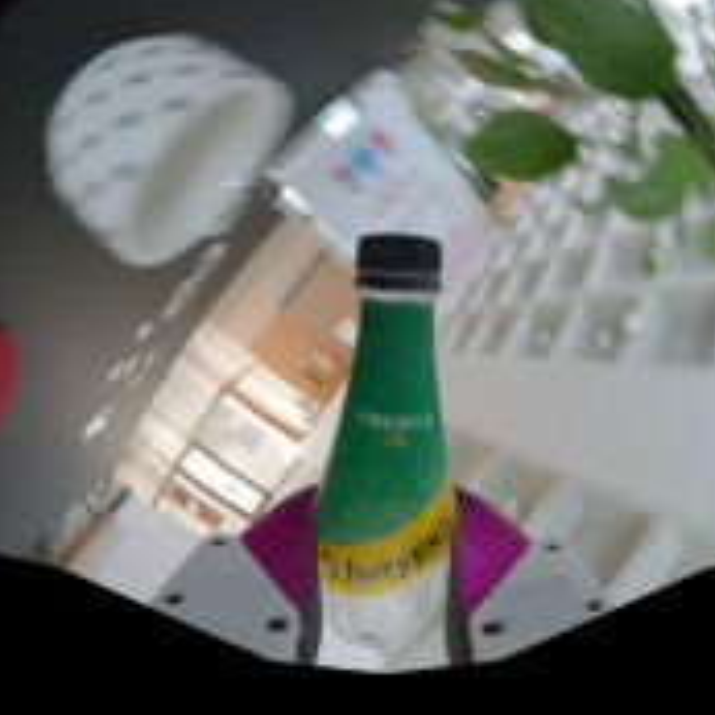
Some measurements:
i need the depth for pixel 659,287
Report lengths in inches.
Seen from the camera, pixel 659,287 lies at a depth of 107.8 in.
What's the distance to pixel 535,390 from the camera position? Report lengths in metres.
The camera is separated from pixel 535,390 by 3.621 m.
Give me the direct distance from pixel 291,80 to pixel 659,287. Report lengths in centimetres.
The vector from pixel 291,80 to pixel 659,287 has a length of 409.2 cm.
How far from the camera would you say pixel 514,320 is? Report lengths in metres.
In camera coordinates, pixel 514,320 has a depth of 5.376 m.
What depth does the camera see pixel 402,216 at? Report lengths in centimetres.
Relative to the camera, pixel 402,216 sits at a depth of 46.4 cm.
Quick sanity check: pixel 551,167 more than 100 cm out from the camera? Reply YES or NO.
NO
